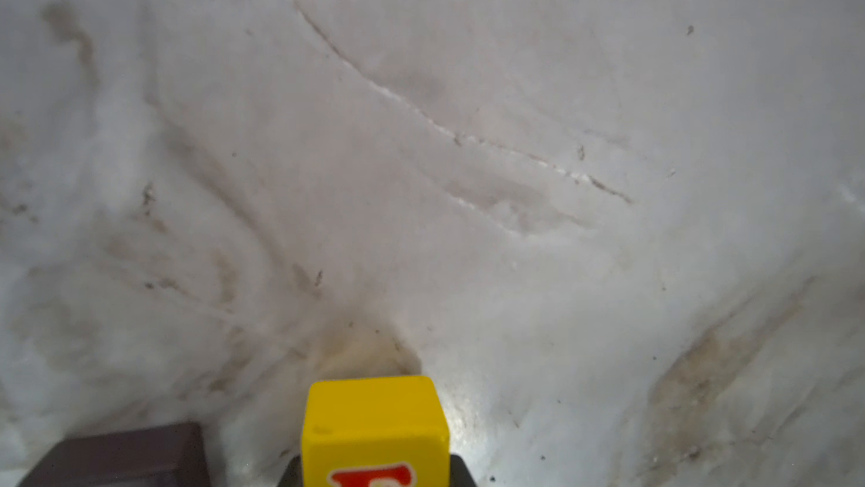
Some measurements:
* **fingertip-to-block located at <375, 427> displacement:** 0.1 inches left, 1.0 inches up, 0.3 inches back
